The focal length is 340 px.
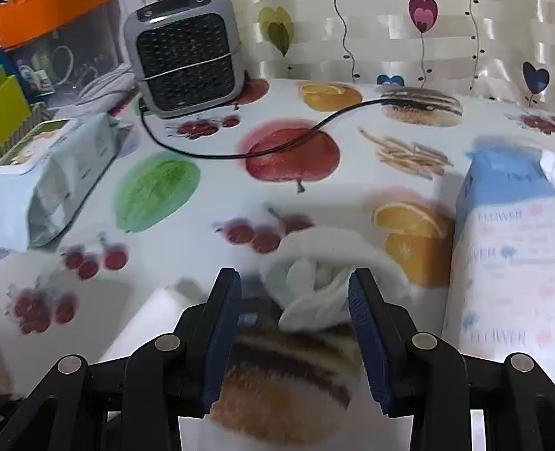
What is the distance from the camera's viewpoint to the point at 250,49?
0.426 metres

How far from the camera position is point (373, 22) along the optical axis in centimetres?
34.5

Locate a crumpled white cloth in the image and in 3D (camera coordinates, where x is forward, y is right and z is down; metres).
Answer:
[322, 281], at (0.155, 0.021, 0.026)

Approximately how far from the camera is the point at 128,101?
422 mm

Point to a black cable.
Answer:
(272, 150)

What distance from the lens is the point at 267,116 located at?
33.8 centimetres

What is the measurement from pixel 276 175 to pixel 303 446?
200mm

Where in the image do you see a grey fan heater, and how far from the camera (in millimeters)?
(185, 63), 305 millimeters

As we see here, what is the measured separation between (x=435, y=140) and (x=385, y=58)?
0.547ft

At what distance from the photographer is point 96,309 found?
0.203 metres

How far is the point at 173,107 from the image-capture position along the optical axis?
341 mm

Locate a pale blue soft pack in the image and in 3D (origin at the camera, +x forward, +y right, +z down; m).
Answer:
(48, 183), at (0.227, -0.187, -0.030)

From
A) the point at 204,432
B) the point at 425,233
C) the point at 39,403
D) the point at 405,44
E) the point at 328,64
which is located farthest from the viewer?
the point at 328,64

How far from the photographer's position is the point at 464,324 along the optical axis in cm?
11.6

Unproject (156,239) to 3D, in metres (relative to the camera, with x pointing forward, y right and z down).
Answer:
(0.241, -0.090, 0.012)

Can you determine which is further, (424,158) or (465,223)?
(424,158)

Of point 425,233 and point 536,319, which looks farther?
point 425,233

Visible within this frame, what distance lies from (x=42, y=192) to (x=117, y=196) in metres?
0.073

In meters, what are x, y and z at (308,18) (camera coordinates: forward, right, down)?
(0.363, 0.038, -0.257)

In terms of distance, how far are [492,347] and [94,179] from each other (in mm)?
332

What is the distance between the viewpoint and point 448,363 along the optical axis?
6.9 cm
